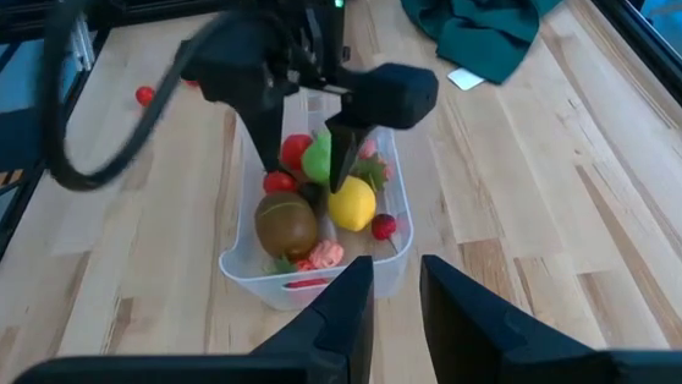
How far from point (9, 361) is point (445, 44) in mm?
579

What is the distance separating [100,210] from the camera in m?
0.432

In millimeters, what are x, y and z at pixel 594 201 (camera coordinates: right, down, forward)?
(244, 9, 364)

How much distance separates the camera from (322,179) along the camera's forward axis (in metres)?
0.368

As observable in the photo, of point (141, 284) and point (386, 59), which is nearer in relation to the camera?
point (141, 284)

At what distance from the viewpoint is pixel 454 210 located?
1.239ft

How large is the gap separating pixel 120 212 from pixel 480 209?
0.373m

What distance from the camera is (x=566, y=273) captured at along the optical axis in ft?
1.072

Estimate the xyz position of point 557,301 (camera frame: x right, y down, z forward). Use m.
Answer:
(0.180, 0.091, 0.314)

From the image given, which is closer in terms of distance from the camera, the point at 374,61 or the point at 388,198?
the point at 388,198

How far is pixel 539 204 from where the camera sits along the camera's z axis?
1.215 feet

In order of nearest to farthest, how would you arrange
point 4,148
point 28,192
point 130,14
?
1. point 28,192
2. point 4,148
3. point 130,14

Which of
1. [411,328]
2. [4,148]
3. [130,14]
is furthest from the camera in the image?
[130,14]

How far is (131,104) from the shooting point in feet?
1.773

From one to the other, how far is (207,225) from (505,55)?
0.420 m

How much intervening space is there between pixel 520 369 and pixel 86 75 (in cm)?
70.2

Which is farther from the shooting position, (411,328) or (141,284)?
(141,284)

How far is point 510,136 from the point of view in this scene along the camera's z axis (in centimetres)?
42.7

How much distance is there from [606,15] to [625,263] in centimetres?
40.7

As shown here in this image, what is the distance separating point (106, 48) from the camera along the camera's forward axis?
635 millimetres

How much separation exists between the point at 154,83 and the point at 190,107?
89mm

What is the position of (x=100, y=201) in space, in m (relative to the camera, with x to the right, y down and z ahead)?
(-0.260, 0.010, 0.440)

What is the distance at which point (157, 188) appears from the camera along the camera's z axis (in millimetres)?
441
